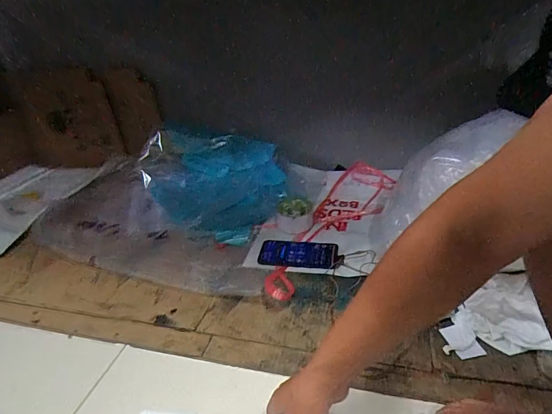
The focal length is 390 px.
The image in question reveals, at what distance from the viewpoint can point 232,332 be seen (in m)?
0.646

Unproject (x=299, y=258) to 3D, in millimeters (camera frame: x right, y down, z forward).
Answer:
(48, 106, 796)

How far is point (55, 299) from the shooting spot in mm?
734

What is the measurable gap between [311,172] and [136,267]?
0.514 metres

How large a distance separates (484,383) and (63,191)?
1.188 metres

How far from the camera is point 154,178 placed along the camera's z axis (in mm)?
1113

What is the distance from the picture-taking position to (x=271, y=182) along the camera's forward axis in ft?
3.342

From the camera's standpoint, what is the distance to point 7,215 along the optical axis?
95.6cm

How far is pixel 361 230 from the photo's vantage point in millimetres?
854

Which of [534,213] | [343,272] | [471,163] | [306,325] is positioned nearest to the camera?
[534,213]

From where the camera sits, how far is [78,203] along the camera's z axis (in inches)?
41.20

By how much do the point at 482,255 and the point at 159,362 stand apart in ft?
1.671

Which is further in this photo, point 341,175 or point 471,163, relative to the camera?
point 341,175

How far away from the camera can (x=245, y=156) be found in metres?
1.082

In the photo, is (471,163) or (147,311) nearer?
(471,163)

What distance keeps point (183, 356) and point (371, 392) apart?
0.295 m

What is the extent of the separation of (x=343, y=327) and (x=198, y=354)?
328 mm

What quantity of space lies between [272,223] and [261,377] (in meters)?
0.394

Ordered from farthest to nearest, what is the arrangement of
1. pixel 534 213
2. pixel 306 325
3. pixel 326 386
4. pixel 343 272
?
pixel 343 272 → pixel 306 325 → pixel 326 386 → pixel 534 213

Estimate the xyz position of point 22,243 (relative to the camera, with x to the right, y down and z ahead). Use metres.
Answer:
(-0.575, 0.083, 0.878)

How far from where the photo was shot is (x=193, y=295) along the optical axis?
2.371ft

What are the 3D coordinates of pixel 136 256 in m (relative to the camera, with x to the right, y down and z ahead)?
(-0.303, 0.109, 0.840)

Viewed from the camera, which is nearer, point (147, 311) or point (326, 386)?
point (326, 386)
